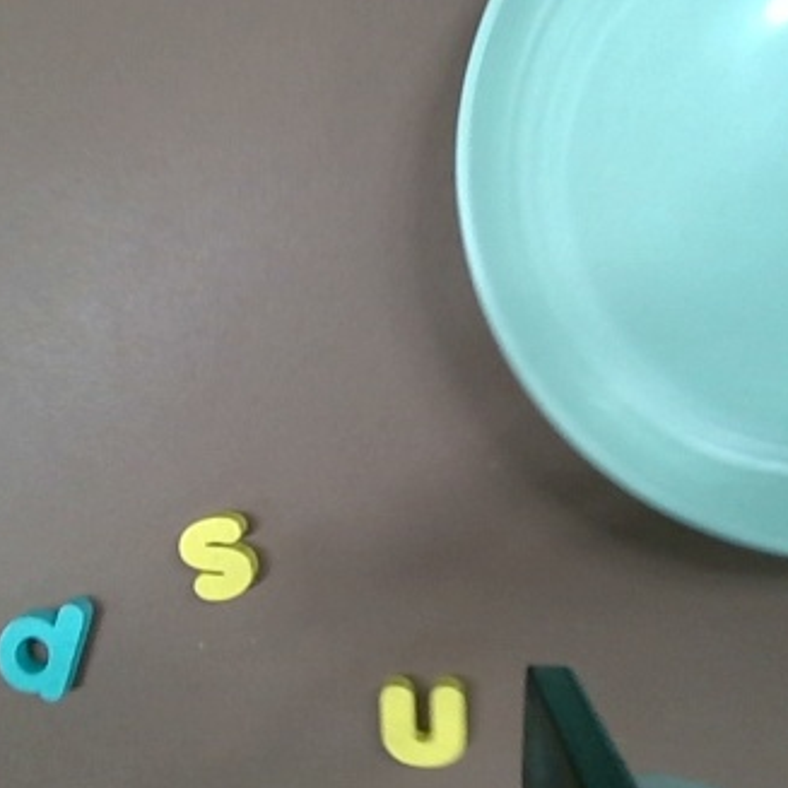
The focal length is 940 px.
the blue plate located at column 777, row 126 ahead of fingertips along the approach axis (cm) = 9.0
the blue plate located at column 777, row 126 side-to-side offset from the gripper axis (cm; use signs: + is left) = -13.0
